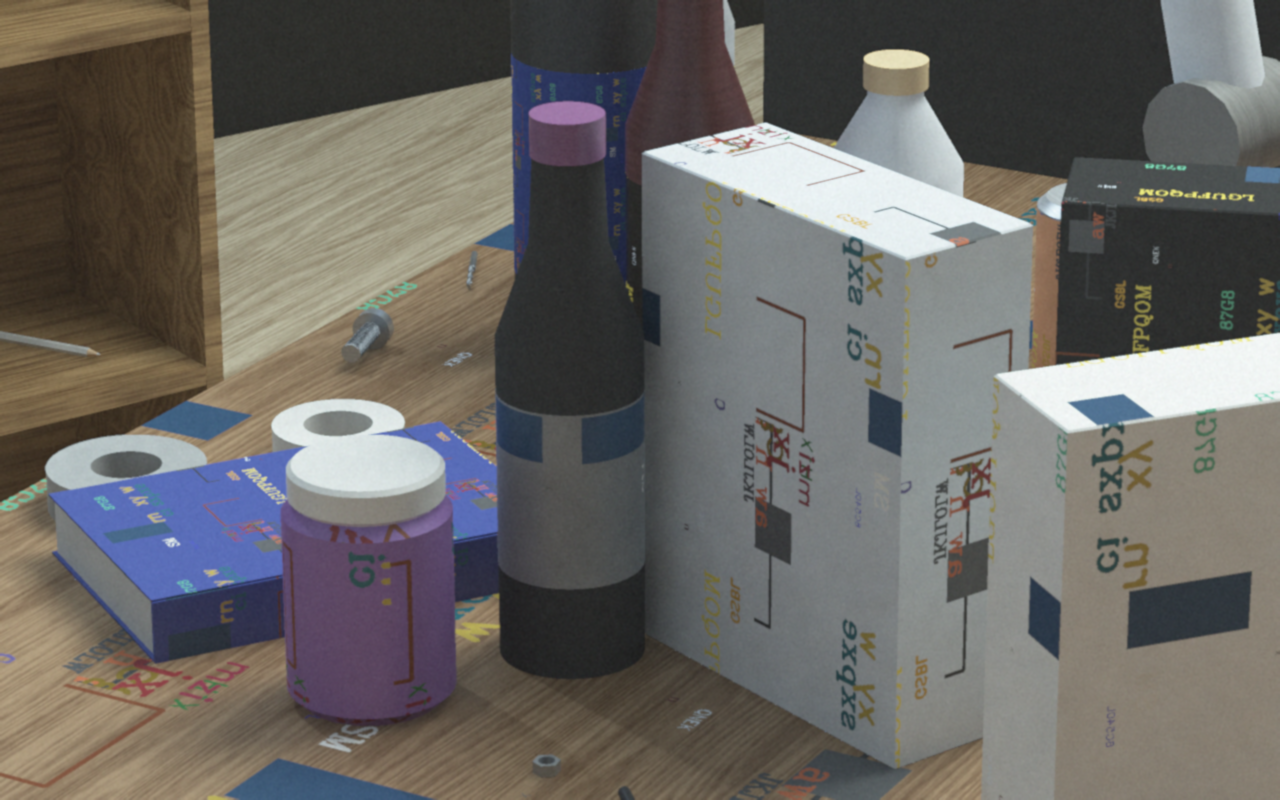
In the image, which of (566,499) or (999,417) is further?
(566,499)

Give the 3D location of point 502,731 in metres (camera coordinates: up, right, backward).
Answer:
(-0.131, -0.054, -1.651)

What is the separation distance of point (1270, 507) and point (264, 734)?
16.72 inches

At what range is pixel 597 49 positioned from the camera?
1.96 m

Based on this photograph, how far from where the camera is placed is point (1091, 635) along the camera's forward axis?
4.762ft

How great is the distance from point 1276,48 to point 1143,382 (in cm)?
88.7

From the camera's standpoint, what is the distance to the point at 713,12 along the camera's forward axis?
190.0cm

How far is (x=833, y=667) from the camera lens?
1634mm

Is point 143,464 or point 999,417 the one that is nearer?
point 999,417

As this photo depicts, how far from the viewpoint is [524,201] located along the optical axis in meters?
2.01

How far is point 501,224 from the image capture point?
445.8 centimetres

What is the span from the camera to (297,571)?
163.8 cm

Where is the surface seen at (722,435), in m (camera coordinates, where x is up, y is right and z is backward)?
(-0.014, 0.033, -1.659)

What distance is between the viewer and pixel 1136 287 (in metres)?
1.75

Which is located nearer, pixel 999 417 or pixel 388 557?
pixel 999 417

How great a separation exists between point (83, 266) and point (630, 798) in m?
1.85

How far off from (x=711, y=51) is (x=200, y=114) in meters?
1.30
